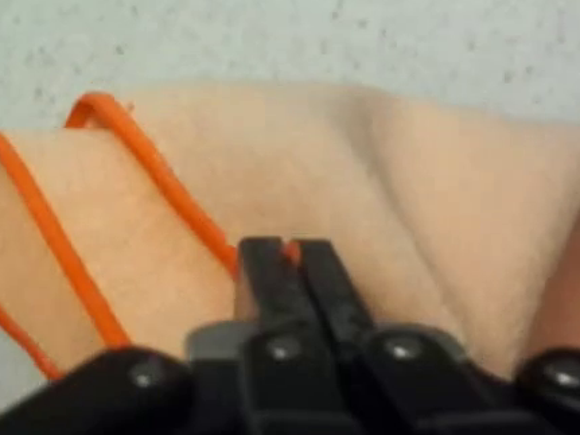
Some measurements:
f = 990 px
**Question:** what is distance of the surface at (x=89, y=414) to the camera
(A) 34.4 cm
(B) 11.0 cm
(C) 19.4 cm
**Answer:** (B) 11.0 cm

**Question:** How much distance separates the camera from the surface at (x=211, y=362)?
(A) 3.3 cm
(B) 6.7 cm
(C) 13.4 cm
(D) 26.9 cm
**Answer:** (C) 13.4 cm

**Question:** What is the depth separation between the surface at (x=133, y=383) and the surface at (x=232, y=70), the farther of the two?
(A) 11.4 cm
(B) 16.5 cm
**Answer:** (B) 16.5 cm

**Question:** Does the surface at (x=220, y=334) fall at a range of less than 20 cm from the camera?
(A) Yes
(B) No
**Answer:** (A) Yes

**Question:** Is the surface at (x=230, y=426) or the surface at (x=51, y=37) the nearer one?
(A) the surface at (x=230, y=426)
(B) the surface at (x=51, y=37)
**Answer:** (A) the surface at (x=230, y=426)

**Question:** Please compute the straight-line distance between the surface at (x=51, y=37) and the surface at (x=232, y=70).
(A) 4.1 cm
(B) 2.9 cm
(C) 8.2 cm
(D) 5.8 cm
**Answer:** (D) 5.8 cm

**Question:** How far does the surface at (x=133, y=383) sit from the surface at (x=211, y=362) (cm)?
**Answer:** 1.9 cm

